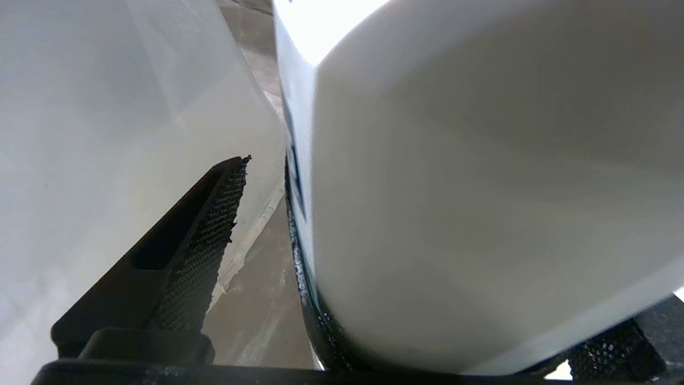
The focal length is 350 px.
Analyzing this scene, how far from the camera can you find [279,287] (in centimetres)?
24.7

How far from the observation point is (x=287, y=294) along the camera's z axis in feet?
0.81

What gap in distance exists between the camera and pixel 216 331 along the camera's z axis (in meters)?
0.23

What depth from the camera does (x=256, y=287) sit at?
24.6 cm

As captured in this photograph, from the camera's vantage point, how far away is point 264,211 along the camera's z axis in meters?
0.29

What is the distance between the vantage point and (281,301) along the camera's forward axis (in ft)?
0.79

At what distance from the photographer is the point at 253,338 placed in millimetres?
227
